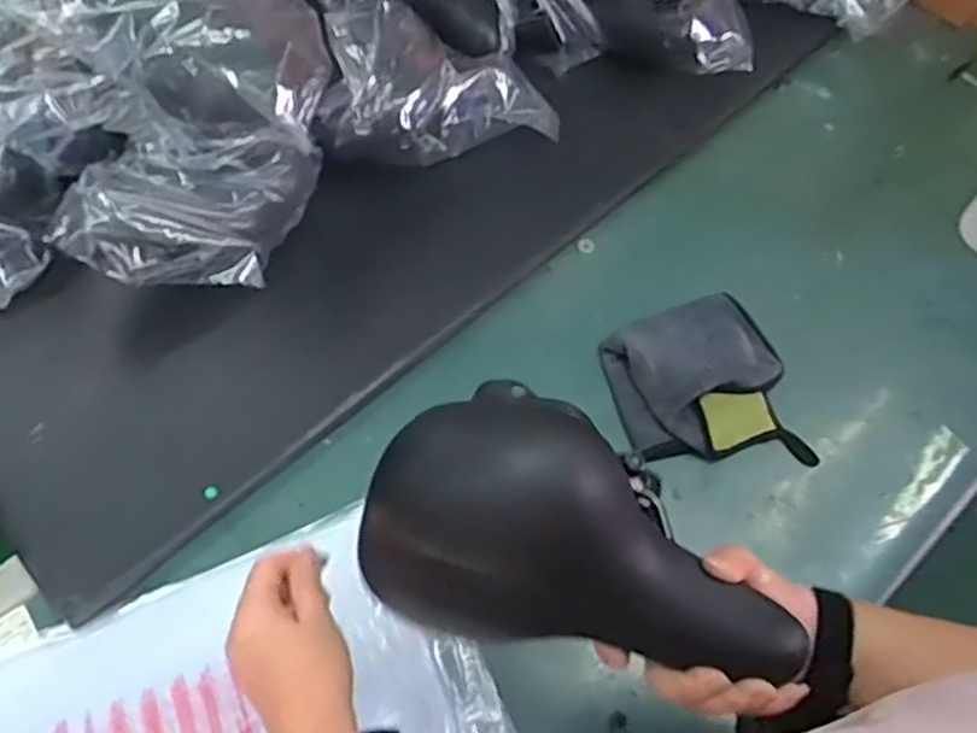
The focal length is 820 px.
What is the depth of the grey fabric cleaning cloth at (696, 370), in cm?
80.6
